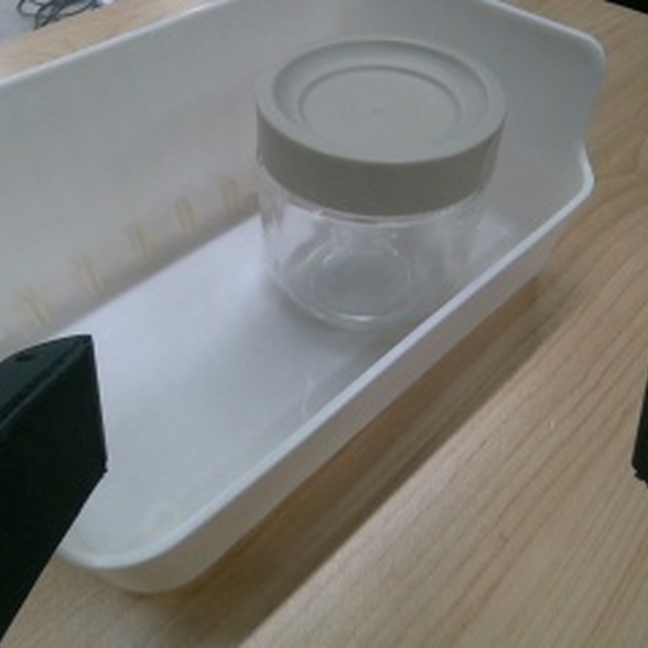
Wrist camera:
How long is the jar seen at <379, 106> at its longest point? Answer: Roughly 10.1 cm at its longest.
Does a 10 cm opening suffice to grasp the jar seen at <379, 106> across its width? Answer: Yes
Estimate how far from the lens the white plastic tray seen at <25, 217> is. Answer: Around 21.2 cm.
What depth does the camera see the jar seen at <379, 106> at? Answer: It's about 19.0 cm away.
